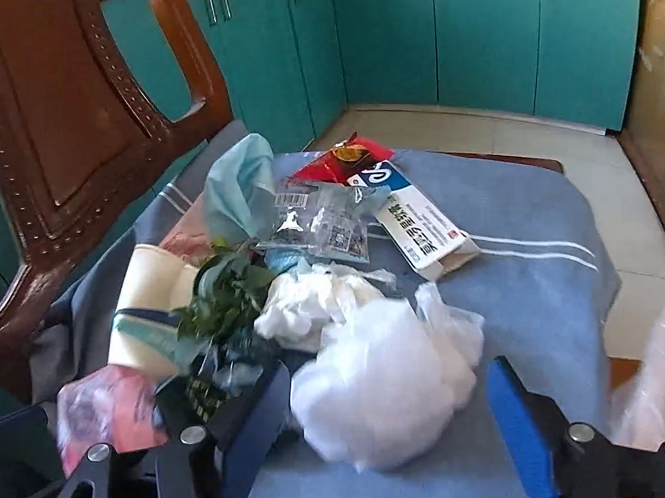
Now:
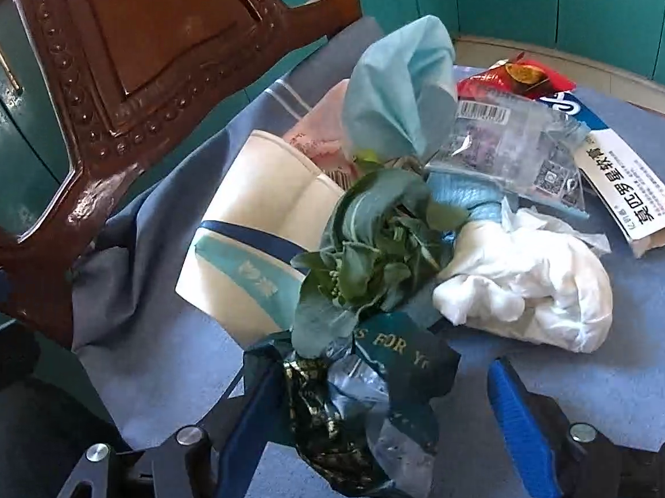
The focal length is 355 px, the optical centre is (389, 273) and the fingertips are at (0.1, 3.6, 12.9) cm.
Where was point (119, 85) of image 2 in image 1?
[52, 198]
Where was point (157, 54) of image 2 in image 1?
[77, 171]
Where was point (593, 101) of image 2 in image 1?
[411, 162]
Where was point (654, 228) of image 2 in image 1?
[438, 256]
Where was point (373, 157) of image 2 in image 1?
[222, 243]
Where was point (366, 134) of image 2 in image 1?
[217, 227]
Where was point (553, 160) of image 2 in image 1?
[340, 225]
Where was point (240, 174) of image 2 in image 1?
[133, 275]
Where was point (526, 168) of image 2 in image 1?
[322, 235]
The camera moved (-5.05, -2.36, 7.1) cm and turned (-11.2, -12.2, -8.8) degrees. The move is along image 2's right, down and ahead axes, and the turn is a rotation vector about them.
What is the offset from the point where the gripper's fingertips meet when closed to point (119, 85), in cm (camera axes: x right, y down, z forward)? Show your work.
Same point in image 1: (52, 198)
Lens distortion: too large to triangulate
Estimated depth ≈ 15.1 cm
Right of the camera ≈ -17.1 cm
Down from the camera ≈ -12.0 cm
From the fingertips = (right, down, depth) - fingertips = (-17.1, -12.0, 15.1) - (0.1, 3.6, 12.9) = (-17.2, -15.6, 2.2) cm
Would closing now pinch that exact spot? no
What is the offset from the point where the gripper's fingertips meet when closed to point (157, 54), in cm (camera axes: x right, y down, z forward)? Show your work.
Same point in image 1: (77, 171)
Lens distortion: too large to triangulate
Estimated depth ≈ 16.4 cm
Right of the camera ≈ -15.5 cm
Down from the camera ≈ -14.6 cm
From the fingertips = (right, down, depth) - fingertips = (-15.5, -14.6, 16.4) - (0.1, 3.6, 12.9) = (-15.6, -18.2, 3.5) cm
Would closing now pinch that exact spot? no
